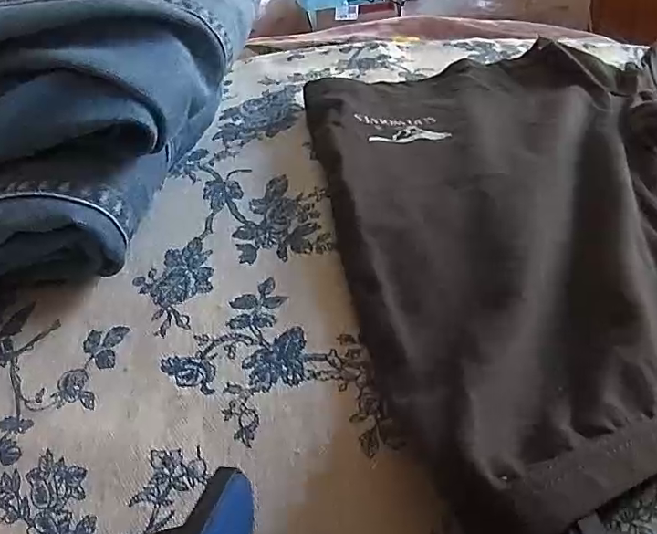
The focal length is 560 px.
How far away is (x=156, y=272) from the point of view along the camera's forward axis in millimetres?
206

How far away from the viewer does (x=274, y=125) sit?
296 millimetres

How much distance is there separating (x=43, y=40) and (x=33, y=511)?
0.487 ft

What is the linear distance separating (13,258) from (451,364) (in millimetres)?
149

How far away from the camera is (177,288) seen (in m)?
0.196

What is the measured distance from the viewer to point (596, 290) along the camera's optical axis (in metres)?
0.161

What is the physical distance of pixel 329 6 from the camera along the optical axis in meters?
1.789

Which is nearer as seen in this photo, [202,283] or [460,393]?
[460,393]

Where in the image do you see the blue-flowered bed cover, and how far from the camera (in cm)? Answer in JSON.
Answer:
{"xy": [151, 421], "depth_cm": 15.2}

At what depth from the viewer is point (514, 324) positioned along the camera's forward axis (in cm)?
15.3

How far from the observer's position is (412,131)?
255mm

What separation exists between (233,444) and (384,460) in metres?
0.041

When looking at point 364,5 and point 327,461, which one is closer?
point 327,461

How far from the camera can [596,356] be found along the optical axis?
0.462ft

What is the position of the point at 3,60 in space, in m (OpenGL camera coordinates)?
(-0.112, 0.073, -0.162)

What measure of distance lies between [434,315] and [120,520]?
105 mm

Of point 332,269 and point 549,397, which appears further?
point 332,269

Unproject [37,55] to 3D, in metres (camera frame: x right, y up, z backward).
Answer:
(-0.099, 0.074, -0.164)
